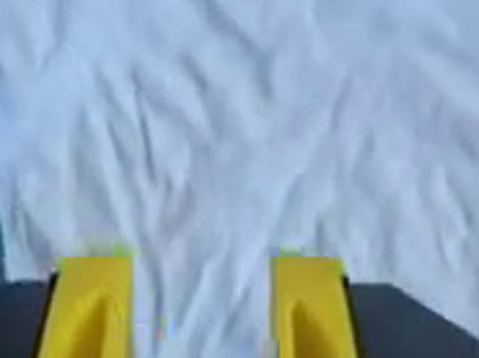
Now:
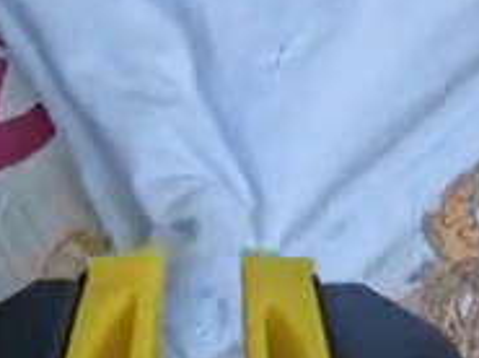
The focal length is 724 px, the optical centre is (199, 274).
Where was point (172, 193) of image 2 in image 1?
out of view
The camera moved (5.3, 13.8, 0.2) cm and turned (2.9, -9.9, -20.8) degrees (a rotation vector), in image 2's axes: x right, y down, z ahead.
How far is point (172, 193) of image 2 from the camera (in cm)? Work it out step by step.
In image 1: out of view, so can't triangulate
Depth ≈ 22.0 cm
